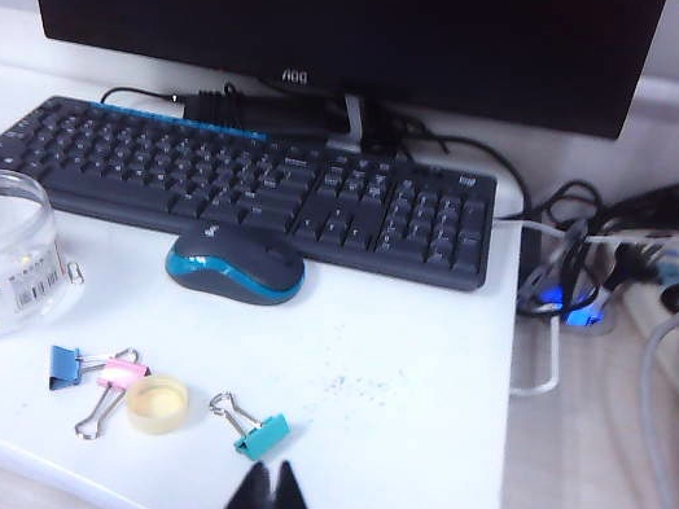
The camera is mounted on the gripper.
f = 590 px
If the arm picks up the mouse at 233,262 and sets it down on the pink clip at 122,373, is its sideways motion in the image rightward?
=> no
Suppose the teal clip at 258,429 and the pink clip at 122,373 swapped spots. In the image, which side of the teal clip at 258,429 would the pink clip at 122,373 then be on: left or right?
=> right
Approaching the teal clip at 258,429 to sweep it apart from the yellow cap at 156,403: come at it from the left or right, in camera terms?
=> left
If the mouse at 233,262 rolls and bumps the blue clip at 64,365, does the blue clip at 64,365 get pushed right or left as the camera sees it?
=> left
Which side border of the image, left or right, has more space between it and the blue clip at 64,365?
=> right
